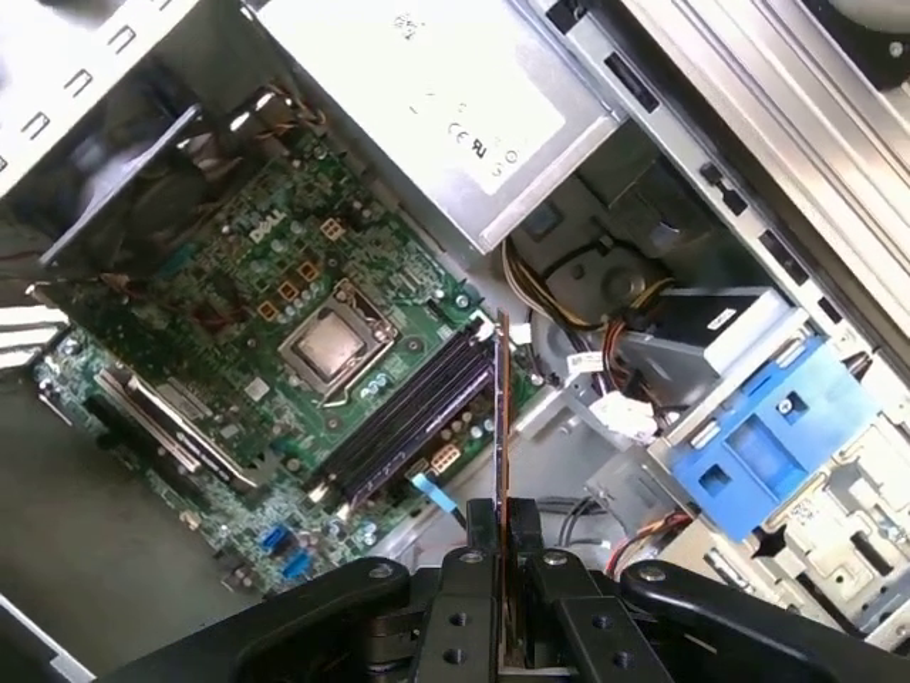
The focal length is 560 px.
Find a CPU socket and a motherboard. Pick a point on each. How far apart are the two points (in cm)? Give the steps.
CPU socket: at (339, 342), depth ≈ 36.6 cm
Motherboard: at (299, 366), depth ≈ 36.6 cm
Gap in the image plane ≈ 3.1 cm
Depth gap = 36.6 − 36.6 = 0.0 cm
Distance = √(gap in the image plane² + depth gap²) = √(3.1² + 0.0²) = 3.1 cm
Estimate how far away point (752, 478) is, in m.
0.229
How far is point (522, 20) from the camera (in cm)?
21.8
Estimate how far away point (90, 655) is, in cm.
25.0
